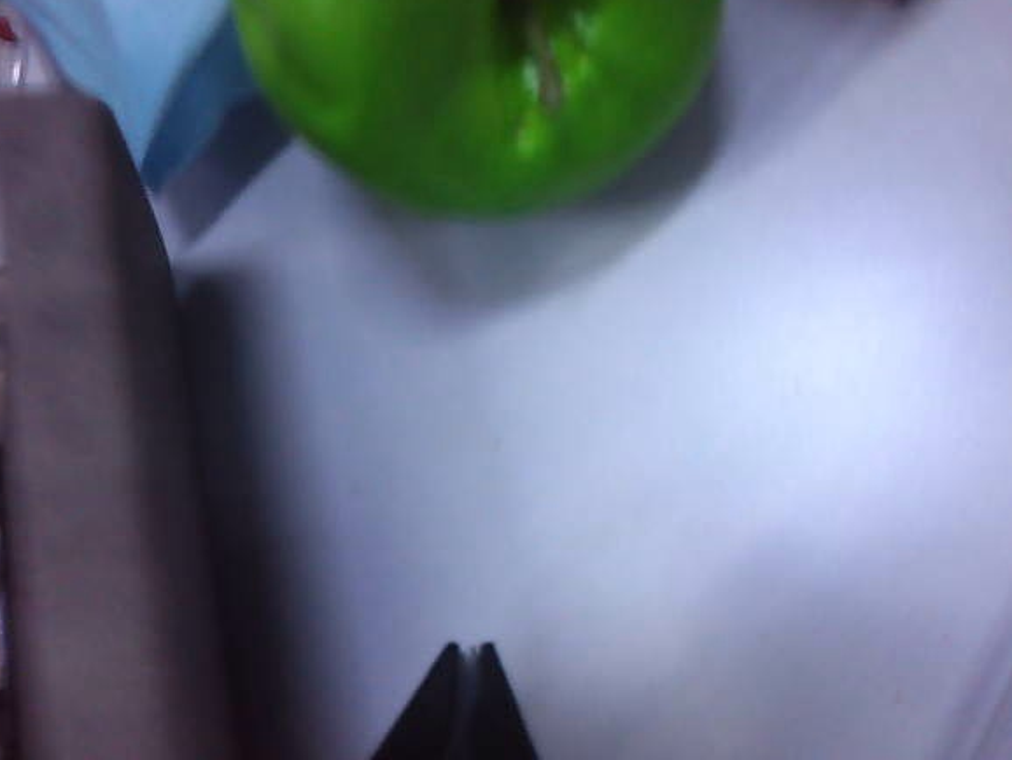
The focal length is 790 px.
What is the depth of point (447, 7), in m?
0.103
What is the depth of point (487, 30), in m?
0.109
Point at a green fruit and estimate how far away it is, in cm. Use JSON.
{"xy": [487, 67], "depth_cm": 11.1}
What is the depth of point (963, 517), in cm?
12.9
